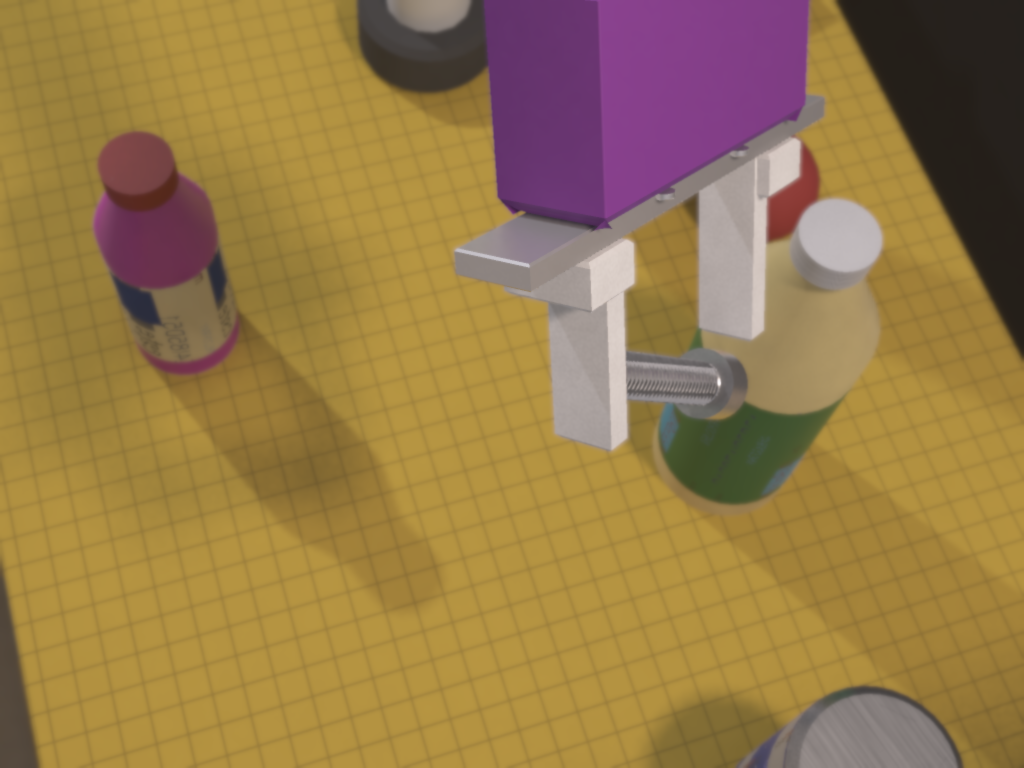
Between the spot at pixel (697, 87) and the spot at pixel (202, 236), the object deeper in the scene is the spot at pixel (202, 236).
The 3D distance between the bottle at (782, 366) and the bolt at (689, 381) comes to 0.189 m.
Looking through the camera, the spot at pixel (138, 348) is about 0.672 m away.
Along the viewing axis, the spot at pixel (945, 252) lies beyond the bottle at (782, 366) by 0.205 m.
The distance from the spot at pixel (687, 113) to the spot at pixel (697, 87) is 0.006 m.
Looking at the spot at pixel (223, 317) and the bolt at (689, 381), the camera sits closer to the bolt at (689, 381).
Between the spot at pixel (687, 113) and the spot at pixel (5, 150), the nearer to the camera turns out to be the spot at pixel (687, 113).
